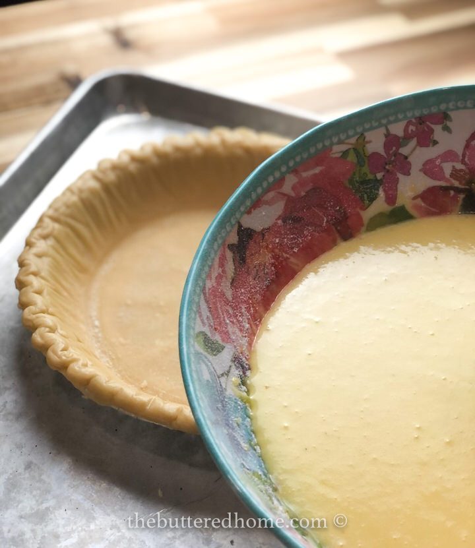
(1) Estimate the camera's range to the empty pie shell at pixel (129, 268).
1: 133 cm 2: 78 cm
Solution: 2
